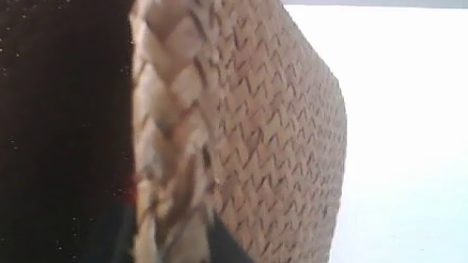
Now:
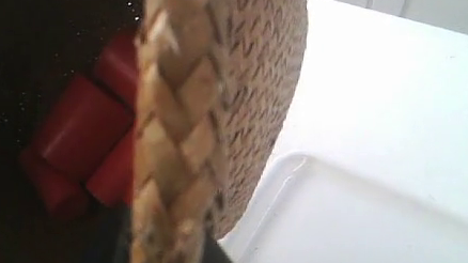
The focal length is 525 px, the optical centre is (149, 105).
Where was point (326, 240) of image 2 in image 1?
out of view
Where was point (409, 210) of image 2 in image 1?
out of view
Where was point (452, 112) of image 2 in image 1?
out of view
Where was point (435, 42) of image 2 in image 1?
out of view
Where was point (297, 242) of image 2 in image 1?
out of view
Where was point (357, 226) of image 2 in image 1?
out of view
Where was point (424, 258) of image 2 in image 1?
out of view
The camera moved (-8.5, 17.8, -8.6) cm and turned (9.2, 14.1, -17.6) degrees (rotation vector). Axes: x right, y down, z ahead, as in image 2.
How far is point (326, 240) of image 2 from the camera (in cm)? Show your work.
Same point in image 1: out of view, so can't triangulate
Depth by eye ~ 39.5 cm
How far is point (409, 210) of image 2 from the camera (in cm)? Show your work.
Same point in image 1: out of view, so can't triangulate
Depth by eye ~ 41.2 cm
